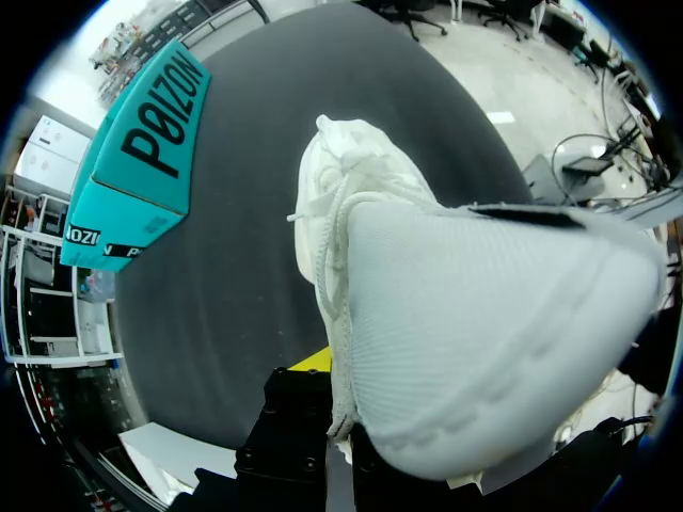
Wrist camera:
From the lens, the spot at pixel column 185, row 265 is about 238 mm away.
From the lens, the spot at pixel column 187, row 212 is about 247 mm away.
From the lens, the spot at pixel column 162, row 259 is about 252 mm away.
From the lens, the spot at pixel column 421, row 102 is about 200 mm away.
